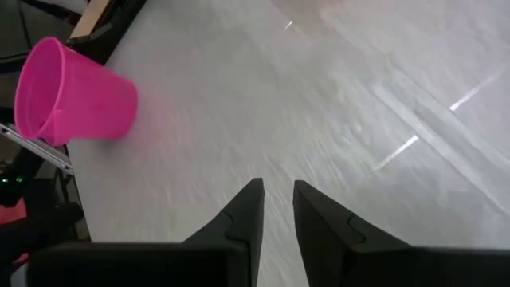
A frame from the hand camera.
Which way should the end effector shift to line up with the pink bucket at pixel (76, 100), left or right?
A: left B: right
A

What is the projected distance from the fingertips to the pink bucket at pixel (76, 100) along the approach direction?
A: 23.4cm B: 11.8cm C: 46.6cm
A

